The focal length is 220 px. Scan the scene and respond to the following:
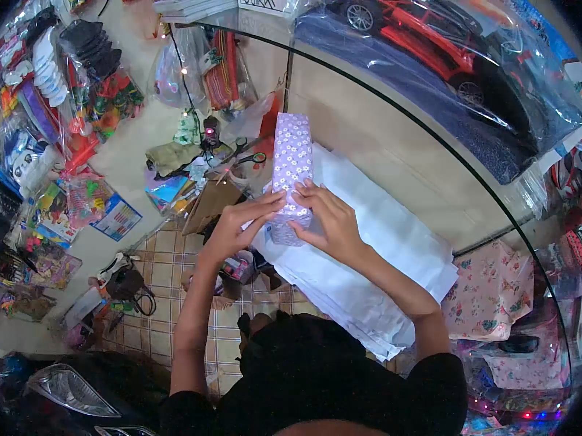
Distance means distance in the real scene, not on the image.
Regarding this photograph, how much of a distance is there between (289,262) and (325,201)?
0.727 ft

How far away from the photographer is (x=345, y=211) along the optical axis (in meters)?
0.328

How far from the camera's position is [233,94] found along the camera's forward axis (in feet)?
1.730

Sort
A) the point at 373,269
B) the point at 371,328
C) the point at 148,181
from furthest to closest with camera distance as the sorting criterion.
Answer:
the point at 148,181, the point at 371,328, the point at 373,269

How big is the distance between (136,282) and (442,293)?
1.708m

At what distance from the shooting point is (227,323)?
4.275 ft

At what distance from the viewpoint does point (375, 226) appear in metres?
0.525

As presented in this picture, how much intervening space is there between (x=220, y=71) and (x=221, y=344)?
4.911 ft

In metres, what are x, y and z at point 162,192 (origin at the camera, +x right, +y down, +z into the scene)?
(-0.628, -0.123, 0.956)

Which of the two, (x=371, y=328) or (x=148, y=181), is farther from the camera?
(x=148, y=181)

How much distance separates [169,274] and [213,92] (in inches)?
49.66

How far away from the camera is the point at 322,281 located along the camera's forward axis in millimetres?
470

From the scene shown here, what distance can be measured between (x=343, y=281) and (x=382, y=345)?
19.0 centimetres

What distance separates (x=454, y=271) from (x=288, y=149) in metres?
0.531

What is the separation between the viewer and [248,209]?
1.048 feet

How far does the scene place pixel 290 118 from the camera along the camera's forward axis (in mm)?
405

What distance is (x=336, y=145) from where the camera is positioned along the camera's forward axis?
1.894 feet

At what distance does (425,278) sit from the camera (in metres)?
0.474

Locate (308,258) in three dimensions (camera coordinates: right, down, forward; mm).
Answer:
(39, 89, 486)

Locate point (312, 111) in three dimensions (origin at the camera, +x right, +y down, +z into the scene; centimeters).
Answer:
(6.0, -28.8, 55.4)

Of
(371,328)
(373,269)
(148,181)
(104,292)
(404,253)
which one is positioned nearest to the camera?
(373,269)

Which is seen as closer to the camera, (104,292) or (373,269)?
(373,269)
